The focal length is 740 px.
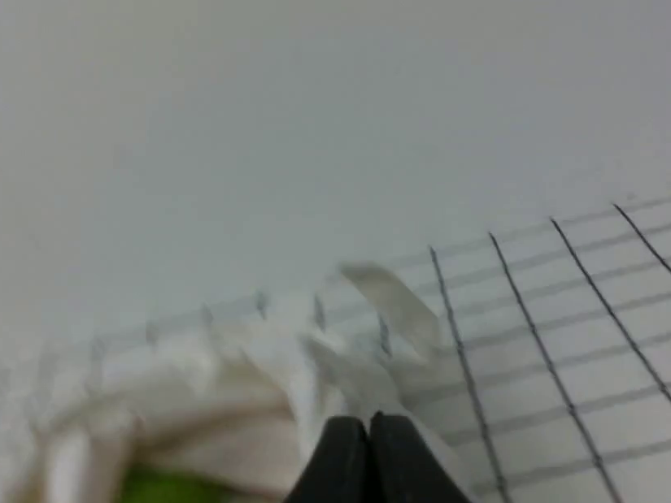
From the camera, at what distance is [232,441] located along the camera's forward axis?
1.242ft

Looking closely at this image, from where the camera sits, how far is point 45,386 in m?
0.617

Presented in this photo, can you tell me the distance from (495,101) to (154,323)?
0.340 metres

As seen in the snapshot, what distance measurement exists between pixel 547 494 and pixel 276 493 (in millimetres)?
138

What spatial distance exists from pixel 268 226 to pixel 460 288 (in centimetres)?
16.2

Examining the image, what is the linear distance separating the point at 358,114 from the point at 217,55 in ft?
0.354

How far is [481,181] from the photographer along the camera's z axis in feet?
1.861

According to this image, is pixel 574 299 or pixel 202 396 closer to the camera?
pixel 202 396

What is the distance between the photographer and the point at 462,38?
0.512 meters

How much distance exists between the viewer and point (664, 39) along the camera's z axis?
0.506 meters

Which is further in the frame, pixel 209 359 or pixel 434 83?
pixel 434 83

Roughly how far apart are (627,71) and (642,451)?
0.912 ft

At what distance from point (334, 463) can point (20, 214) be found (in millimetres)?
566

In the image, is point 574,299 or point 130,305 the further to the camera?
point 130,305

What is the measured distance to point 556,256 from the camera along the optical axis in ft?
1.796

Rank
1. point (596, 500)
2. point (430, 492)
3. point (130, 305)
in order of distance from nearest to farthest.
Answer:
point (430, 492) → point (596, 500) → point (130, 305)

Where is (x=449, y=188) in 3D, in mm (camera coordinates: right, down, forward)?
(88, -49, 571)

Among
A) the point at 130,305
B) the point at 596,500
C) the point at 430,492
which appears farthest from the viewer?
the point at 130,305

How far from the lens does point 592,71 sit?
51.9cm

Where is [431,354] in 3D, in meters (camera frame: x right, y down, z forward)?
(0.063, 0.068, 0.482)

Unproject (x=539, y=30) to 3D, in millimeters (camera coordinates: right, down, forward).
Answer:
(138, -150, 506)

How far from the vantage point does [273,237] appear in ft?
1.972

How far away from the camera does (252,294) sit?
0.628 metres
